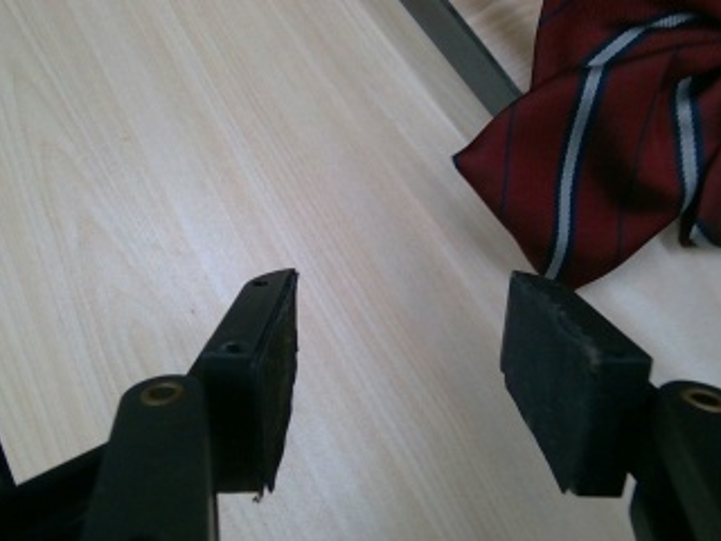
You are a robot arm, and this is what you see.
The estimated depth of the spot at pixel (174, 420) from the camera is 62 mm.
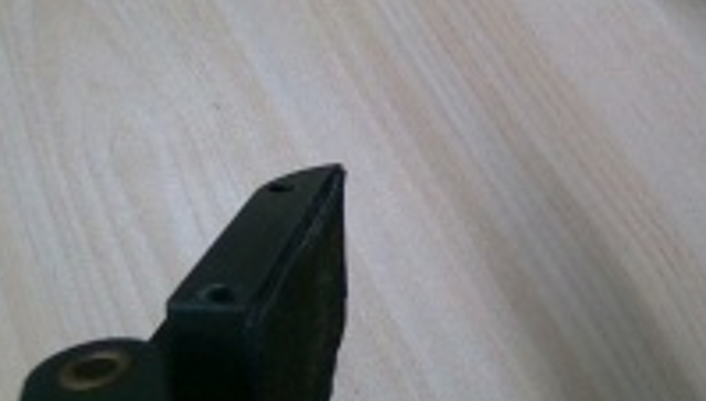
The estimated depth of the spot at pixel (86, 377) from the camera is 73 mm.
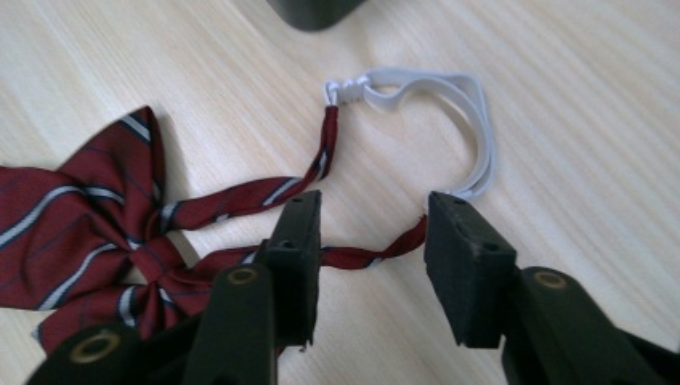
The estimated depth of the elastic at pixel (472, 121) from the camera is 151 mm.
